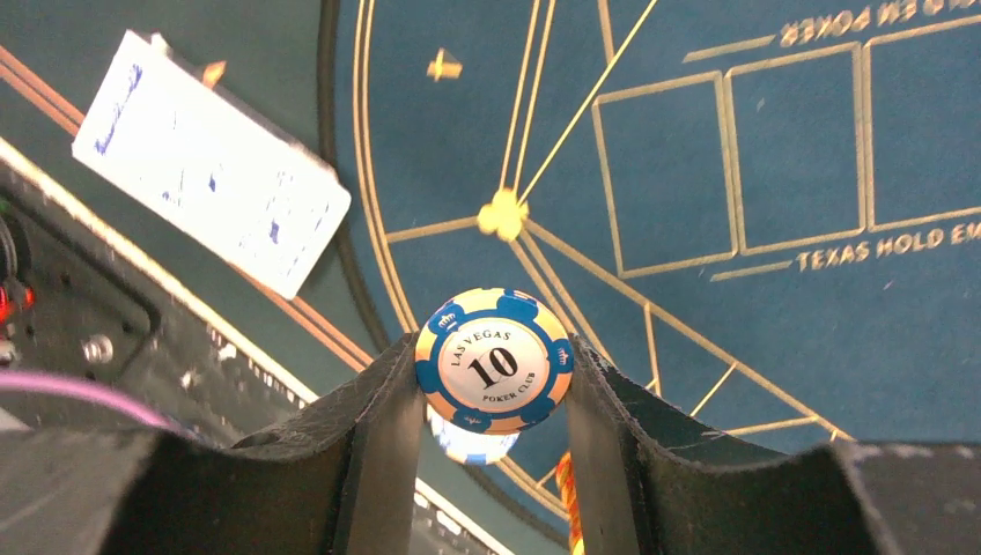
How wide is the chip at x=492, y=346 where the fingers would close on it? It's about 39 mm across.
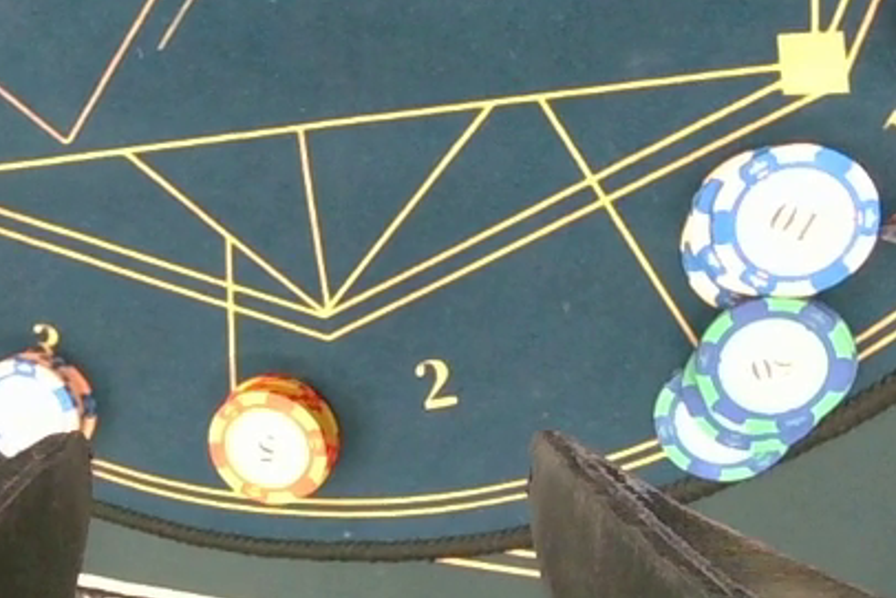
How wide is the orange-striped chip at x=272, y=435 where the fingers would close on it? It's about 42 mm across.
